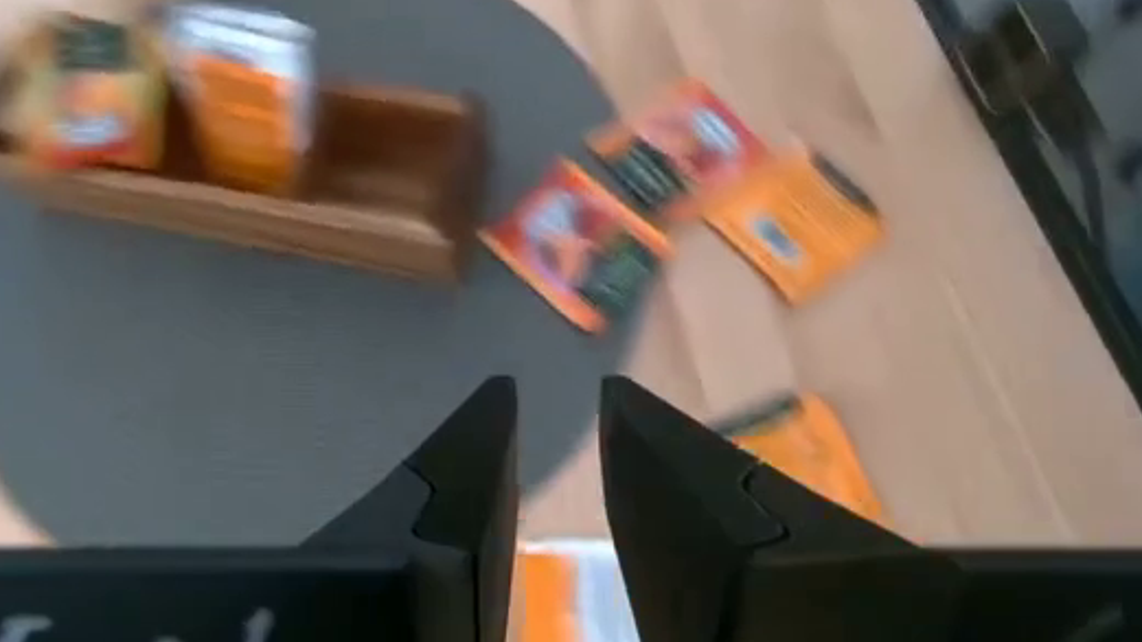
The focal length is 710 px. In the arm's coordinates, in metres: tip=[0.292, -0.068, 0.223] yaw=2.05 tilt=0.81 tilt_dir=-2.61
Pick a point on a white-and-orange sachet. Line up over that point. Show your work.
White-and-orange sachet: pixel (562, 594)
Spot straight below the gripper: (548, 560)
Gap right in the image ≈ 0.006 m
Gap up in the image ≈ -0.013 m
Image right, in the arm's axes = (cos(yaw), sin(yaw)) = (cos(2.05), sin(2.05)) = (-0.461, 0.887)
Image up, in the arm's axes = (-sin(yaw), cos(yaw)) = (-0.887, -0.461)
Move = gap right × image right + gap up × image up = 0.006 × (-0.461, 0.887) + (-0.013) × (-0.887, -0.461) = (0.009, 0.011) m
New position = tip + move = (0.292, -0.068) + (0.009, 0.011) = (0.301, -0.057) m
Distance to move = √(0.009² + 0.011²) = 0.014 m
Lined up before the move (within 0.02 m)? 0.014 < 0.02, so yes
